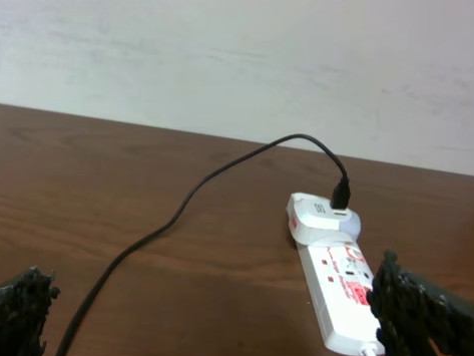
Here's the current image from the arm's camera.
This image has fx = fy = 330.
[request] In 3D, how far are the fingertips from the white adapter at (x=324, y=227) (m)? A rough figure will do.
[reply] 0.27 m
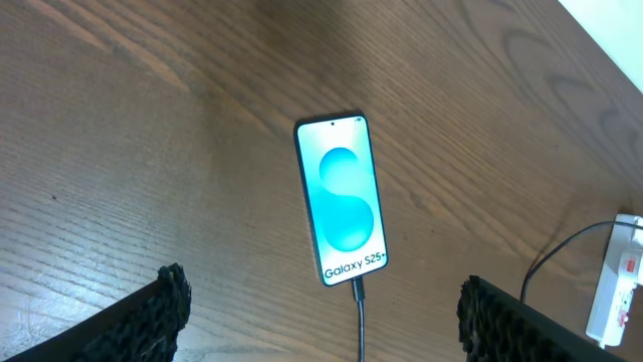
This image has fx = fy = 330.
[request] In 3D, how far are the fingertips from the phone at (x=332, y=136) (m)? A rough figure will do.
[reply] 0.22 m
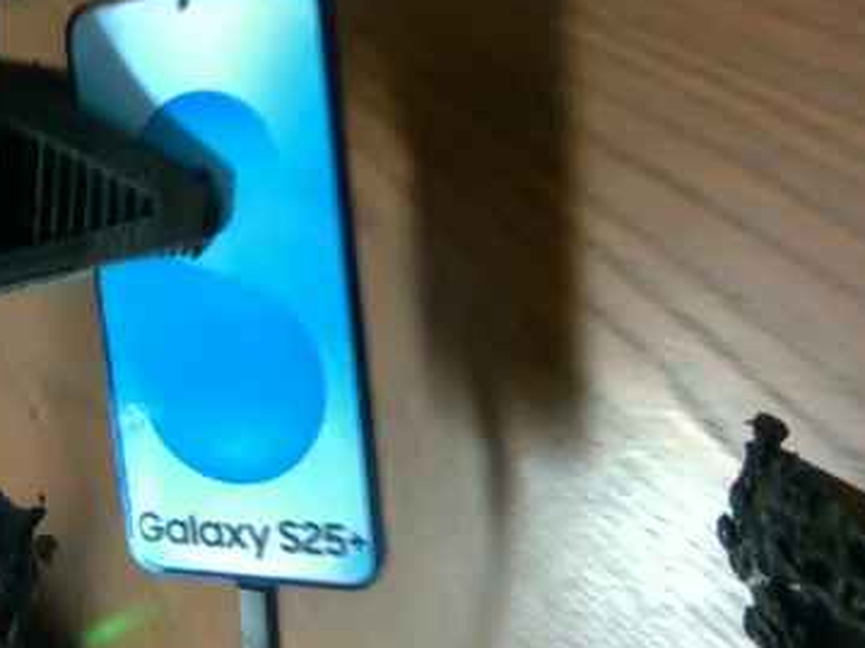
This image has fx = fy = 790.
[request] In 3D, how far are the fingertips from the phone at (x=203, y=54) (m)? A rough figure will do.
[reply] 0.13 m
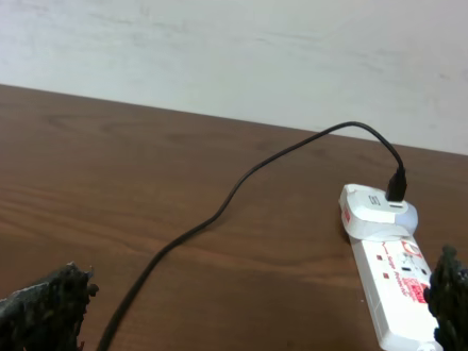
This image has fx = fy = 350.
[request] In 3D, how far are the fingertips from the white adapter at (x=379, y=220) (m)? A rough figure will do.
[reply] 0.27 m
